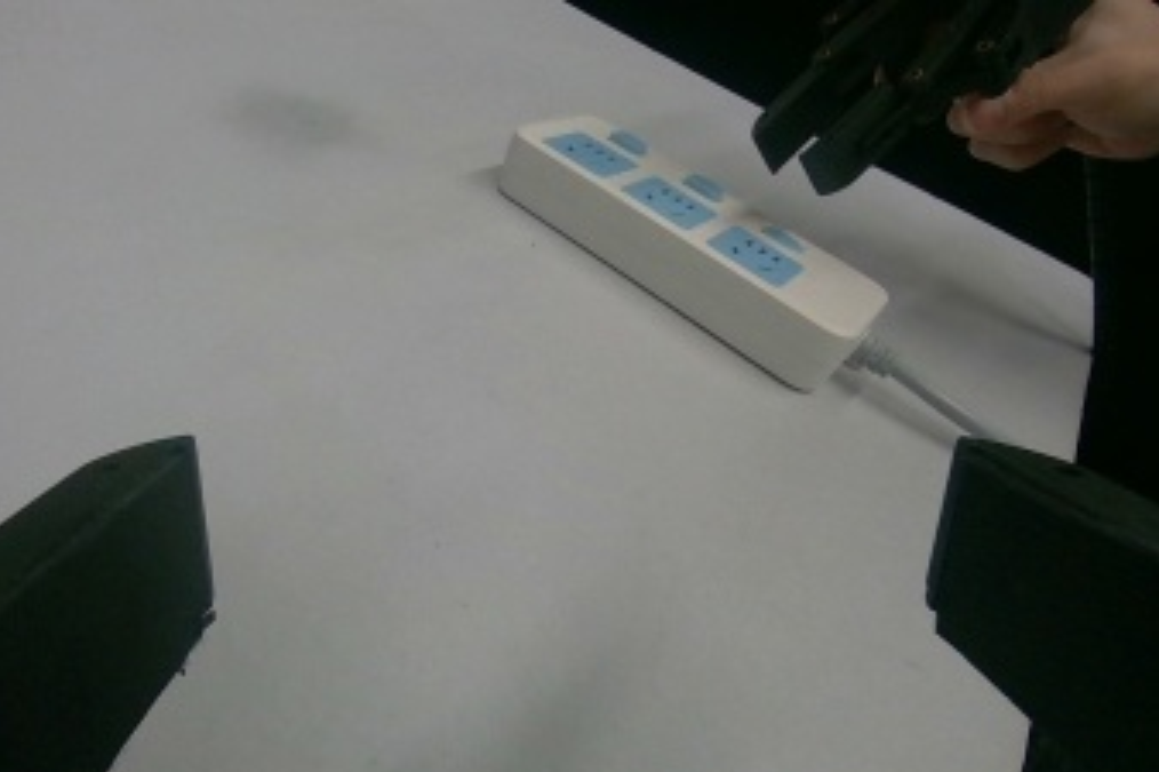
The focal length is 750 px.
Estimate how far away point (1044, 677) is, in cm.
7.5
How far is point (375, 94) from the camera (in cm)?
37.4
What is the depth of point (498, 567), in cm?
18.8
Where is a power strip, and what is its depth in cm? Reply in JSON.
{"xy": [759, 286], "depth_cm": 28.0}
